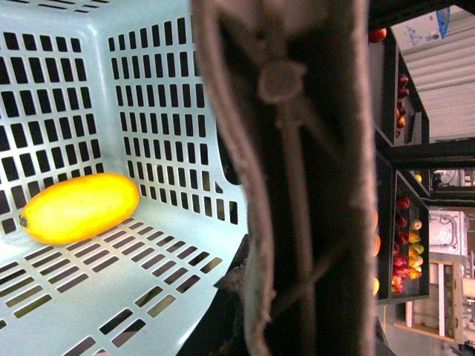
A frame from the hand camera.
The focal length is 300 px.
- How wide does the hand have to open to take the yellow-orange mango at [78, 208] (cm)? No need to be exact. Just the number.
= 6
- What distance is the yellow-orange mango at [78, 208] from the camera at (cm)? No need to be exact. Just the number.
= 27
